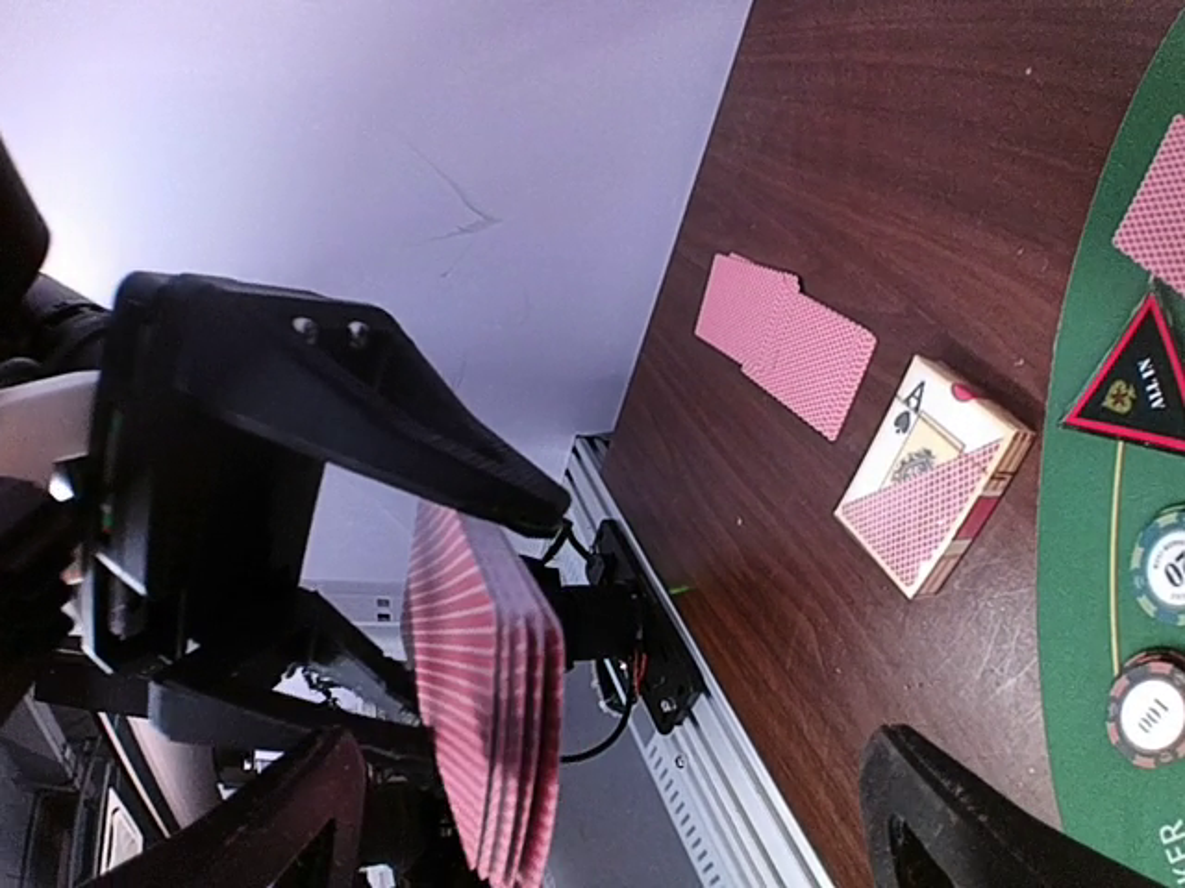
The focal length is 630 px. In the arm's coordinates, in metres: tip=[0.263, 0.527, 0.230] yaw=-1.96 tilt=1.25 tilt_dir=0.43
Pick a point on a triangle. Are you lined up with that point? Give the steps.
Triangle: pixel (1134, 398)
Going straight down, the gripper lands at: (611, 776)
Error right in the image ≈ 0.026 m
Error up in the image ≈ 0.086 m
Image right, in the arm's axes = (cos(yaw), sin(yaw)) = (cos(-1.96), sin(-1.96)) = (-0.379, -0.925)
Image up, in the arm's axes = (-sin(yaw), cos(yaw)) = (0.925, -0.379)
Move = error right × image right + error up × image up = 0.026 × (-0.379, -0.925) + 0.086 × (0.925, -0.379) = (0.070, -0.057) m
Target = tip + move = (0.263, 0.527) + (0.070, -0.057) = (0.333, 0.470) m
Length of the move = √(0.070² + (-0.057)²) = 0.090 m
Lined up (within 0.02 m)? 0.090 ≥ 0.02, so no
